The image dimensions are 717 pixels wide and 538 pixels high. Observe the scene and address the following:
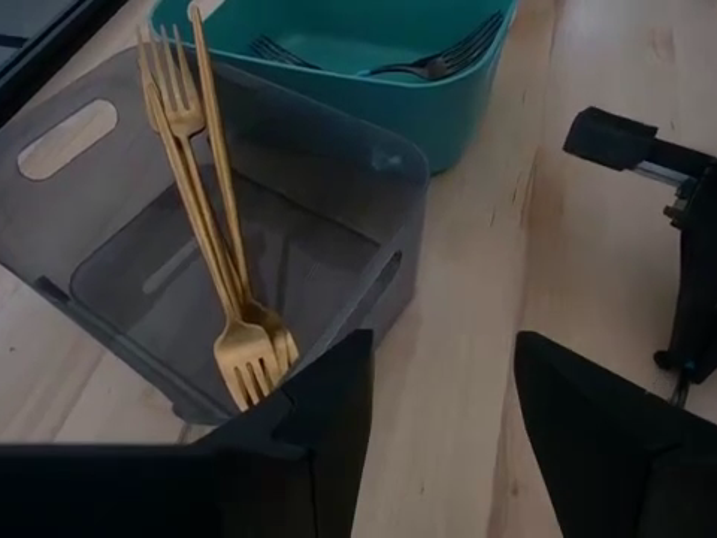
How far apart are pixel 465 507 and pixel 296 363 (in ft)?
0.302

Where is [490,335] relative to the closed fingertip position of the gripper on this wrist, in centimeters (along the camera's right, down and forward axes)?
(4.4, 1.3, 12.6)

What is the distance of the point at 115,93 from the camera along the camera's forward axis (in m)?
0.273

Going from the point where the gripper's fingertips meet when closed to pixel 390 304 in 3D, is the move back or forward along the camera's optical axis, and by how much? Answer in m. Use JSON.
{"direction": "forward", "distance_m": 0.118}

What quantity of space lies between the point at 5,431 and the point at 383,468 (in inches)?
7.06

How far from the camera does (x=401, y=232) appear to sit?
0.636ft

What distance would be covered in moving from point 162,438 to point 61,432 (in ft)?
0.159

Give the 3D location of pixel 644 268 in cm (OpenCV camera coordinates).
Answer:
(15.3, -0.1, 24.2)

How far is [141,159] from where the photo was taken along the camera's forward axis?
0.973ft

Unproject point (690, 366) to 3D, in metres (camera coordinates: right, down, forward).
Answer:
(0.152, 0.045, 0.204)

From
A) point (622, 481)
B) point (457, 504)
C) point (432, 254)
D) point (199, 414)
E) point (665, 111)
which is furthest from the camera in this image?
point (665, 111)

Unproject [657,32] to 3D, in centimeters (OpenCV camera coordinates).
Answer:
(23.4, -18.6, 35.4)

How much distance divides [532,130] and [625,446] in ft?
0.936

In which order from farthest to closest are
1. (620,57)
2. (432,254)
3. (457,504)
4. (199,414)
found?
1. (620,57)
2. (432,254)
3. (199,414)
4. (457,504)

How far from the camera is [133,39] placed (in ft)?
1.394

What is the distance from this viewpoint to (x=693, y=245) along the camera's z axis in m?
0.186

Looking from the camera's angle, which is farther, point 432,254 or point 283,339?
point 432,254

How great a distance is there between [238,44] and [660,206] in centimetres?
30.5

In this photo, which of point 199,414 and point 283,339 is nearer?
point 283,339

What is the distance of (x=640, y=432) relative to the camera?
0.059m

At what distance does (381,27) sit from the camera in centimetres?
35.3

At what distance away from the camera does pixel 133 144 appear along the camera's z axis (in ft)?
0.951

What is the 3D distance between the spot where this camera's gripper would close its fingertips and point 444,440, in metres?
0.117

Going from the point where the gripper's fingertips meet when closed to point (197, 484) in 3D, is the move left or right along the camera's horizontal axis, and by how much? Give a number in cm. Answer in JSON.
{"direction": "left", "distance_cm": 3.3}

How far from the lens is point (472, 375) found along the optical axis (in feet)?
0.733
